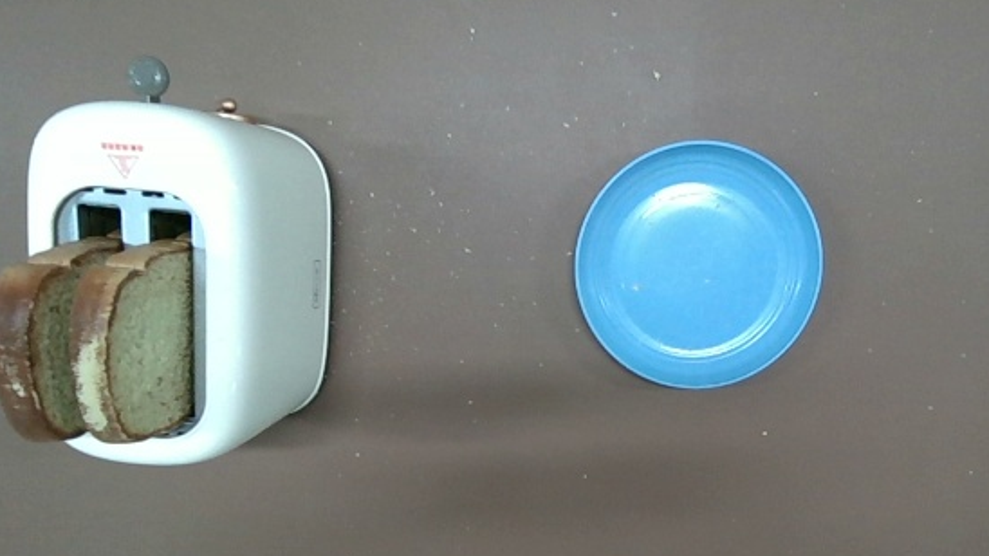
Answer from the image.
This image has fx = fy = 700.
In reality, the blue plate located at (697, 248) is 7.8 in wide.
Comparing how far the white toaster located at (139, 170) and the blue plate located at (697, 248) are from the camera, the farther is the blue plate.
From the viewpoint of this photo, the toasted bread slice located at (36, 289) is 13.7 in away.
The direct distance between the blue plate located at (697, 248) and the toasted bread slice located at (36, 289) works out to 17.0 in.
